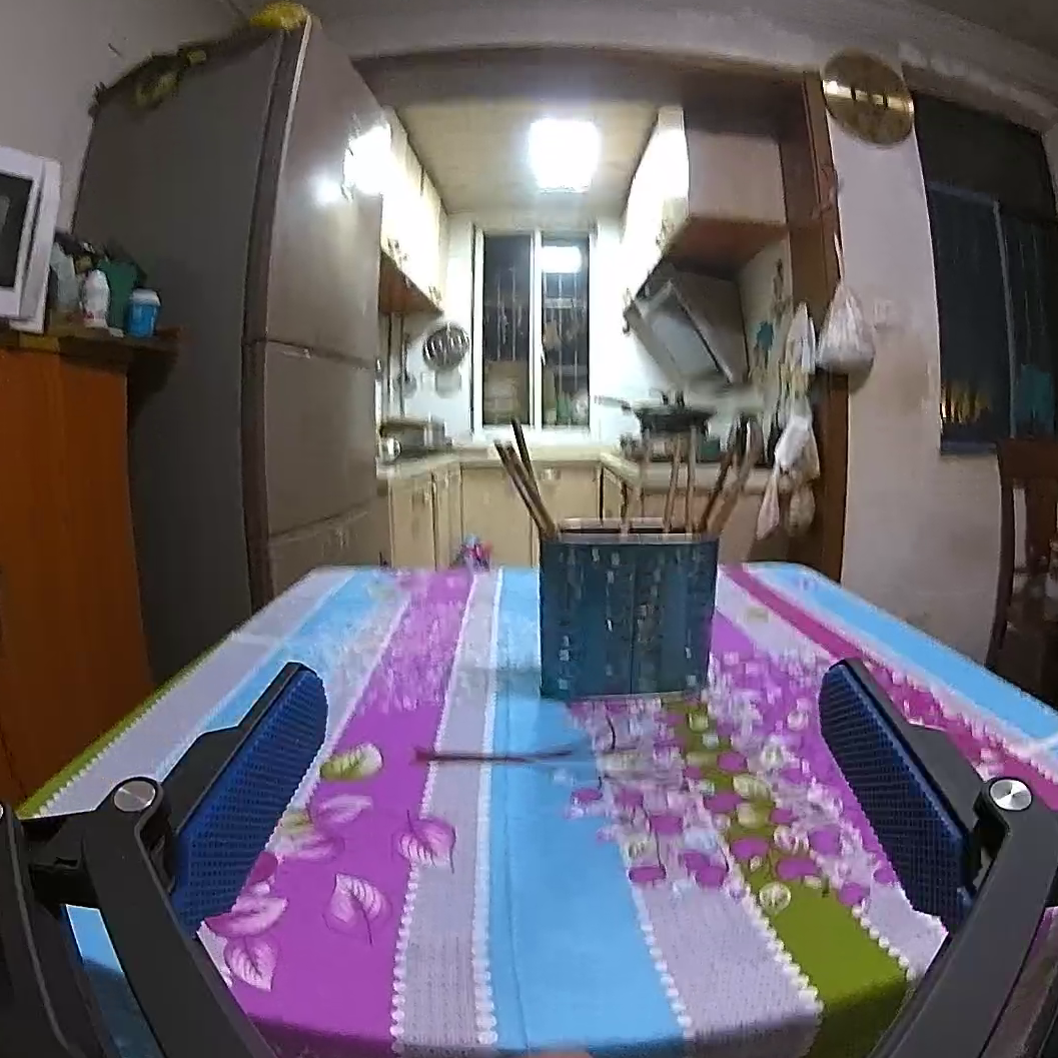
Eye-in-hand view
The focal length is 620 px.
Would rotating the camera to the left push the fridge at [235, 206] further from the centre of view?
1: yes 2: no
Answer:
2
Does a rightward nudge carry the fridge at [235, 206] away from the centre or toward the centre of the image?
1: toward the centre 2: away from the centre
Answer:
1
